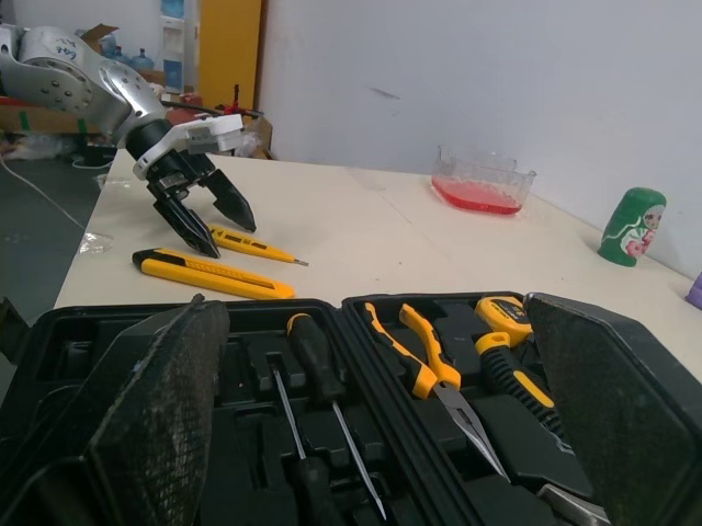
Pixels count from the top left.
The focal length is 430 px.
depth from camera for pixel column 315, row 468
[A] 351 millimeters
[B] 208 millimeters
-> B
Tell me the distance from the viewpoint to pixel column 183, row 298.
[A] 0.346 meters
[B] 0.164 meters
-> A
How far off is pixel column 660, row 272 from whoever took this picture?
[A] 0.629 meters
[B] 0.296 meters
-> A
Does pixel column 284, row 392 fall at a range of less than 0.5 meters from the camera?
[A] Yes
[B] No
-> A
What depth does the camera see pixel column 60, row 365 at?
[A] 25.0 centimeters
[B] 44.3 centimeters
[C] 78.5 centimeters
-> A
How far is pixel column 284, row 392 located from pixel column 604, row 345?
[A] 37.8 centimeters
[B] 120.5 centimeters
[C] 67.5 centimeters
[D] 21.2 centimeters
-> D
